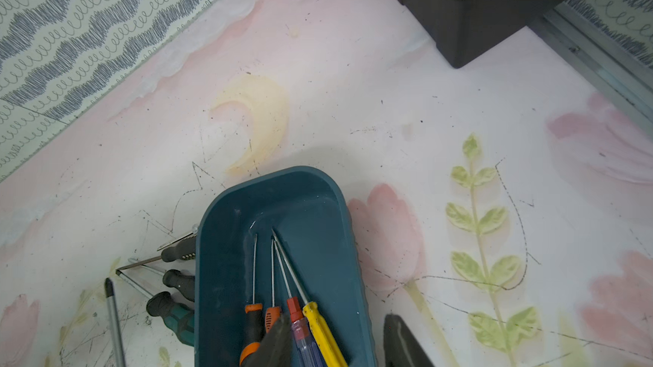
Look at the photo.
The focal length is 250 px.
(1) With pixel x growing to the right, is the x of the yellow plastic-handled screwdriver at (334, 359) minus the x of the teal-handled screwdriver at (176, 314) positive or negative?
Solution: positive
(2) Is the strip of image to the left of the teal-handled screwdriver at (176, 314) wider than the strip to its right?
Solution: no
